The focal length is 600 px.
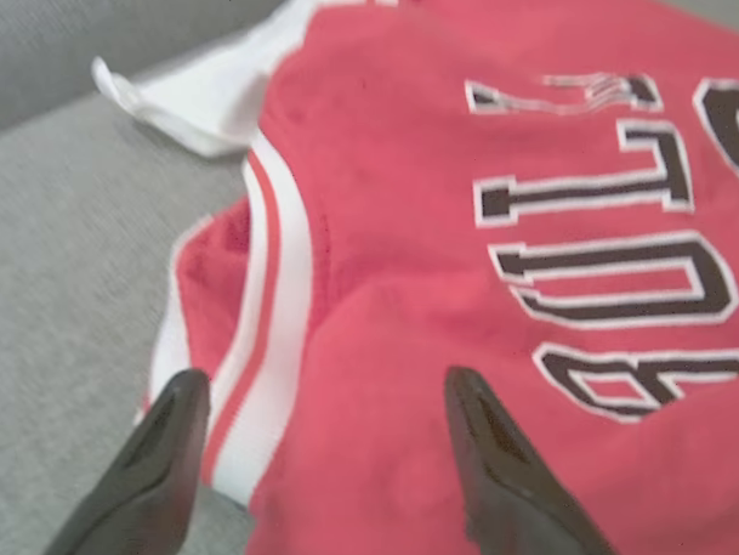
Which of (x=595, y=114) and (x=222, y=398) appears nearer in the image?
(x=222, y=398)

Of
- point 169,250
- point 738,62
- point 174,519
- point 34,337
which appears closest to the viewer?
point 174,519

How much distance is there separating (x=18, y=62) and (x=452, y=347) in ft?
1.077

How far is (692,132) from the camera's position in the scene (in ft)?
0.714

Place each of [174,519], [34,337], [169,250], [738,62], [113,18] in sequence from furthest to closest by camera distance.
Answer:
[113,18] > [738,62] > [169,250] > [34,337] > [174,519]

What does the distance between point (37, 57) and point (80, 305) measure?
0.232m

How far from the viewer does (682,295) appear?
179mm

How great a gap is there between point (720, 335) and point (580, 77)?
11.4 cm

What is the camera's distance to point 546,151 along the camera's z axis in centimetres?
20.6

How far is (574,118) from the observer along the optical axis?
0.701 ft

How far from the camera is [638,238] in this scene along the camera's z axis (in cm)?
19.0

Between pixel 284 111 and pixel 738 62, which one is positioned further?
pixel 738 62

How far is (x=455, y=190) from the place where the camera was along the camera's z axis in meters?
0.194

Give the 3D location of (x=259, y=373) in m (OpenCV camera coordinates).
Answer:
(-0.028, 0.024, 0.146)

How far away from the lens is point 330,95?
204mm

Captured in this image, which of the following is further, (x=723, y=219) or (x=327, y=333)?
(x=723, y=219)

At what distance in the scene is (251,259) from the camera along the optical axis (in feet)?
0.544

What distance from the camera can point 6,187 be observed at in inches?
9.05

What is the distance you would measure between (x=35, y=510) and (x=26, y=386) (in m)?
0.041

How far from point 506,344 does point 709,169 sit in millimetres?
103

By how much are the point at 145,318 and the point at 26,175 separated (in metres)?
0.096

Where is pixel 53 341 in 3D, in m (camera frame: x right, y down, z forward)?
(-0.102, 0.021, 0.184)

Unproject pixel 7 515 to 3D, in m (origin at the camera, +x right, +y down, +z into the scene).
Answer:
(-0.099, 0.065, 0.149)
